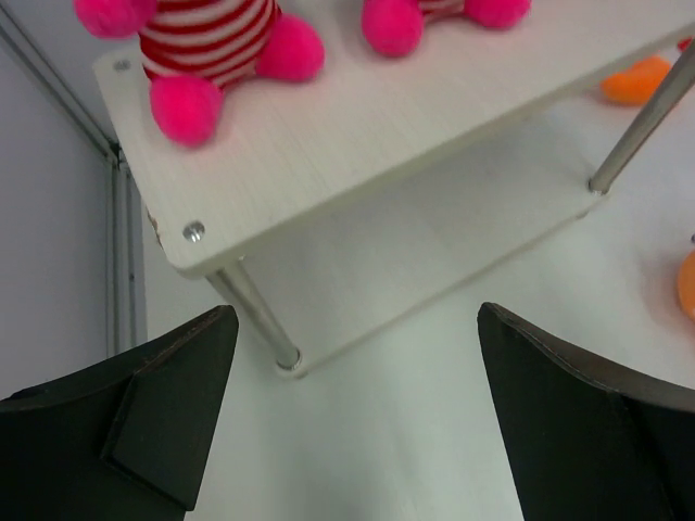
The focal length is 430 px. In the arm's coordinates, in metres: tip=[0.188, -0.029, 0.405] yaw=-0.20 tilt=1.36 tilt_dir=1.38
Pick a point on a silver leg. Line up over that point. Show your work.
Silver leg: pixel (679, 80)
Where the gripper would land: (379, 435)
Error right in the picture ≈ 0.301 m
Error up in the picture ≈ 0.290 m
Picture right, in the arm's axes = (cos(yaw), sin(yaw)) = (cos(-0.20), sin(-0.20)) = (0.980, -0.199)
Picture up, in the arm's axes = (-sin(yaw), cos(yaw)) = (0.199, 0.980)
Move = error right · picture right + error up · picture up = 0.301 · (0.980, -0.199) + 0.290 · (0.199, 0.980) = (0.353, 0.224) m
New position = tip + move = (0.188, -0.029) + (0.353, 0.224) = (0.541, 0.195) m
Length of the move = √(0.353² + 0.224²) = 0.418 m
Lined up before moving (within 0.02 m)? 0.418 ≥ 0.02, so no
